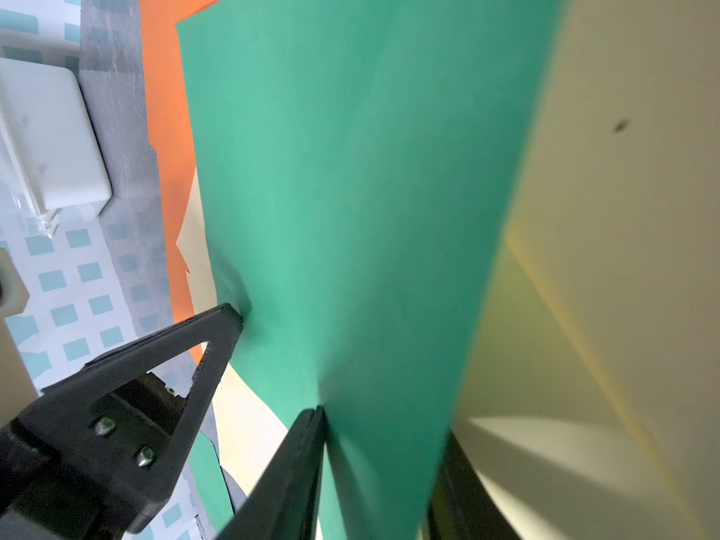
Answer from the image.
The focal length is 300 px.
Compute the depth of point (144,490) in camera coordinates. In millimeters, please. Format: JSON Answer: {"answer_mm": 134}
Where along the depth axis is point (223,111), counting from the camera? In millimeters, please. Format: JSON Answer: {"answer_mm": 116}
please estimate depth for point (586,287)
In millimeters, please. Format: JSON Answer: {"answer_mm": 59}
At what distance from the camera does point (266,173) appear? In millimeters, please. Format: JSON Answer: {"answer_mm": 105}
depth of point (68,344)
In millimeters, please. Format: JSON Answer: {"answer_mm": 555}
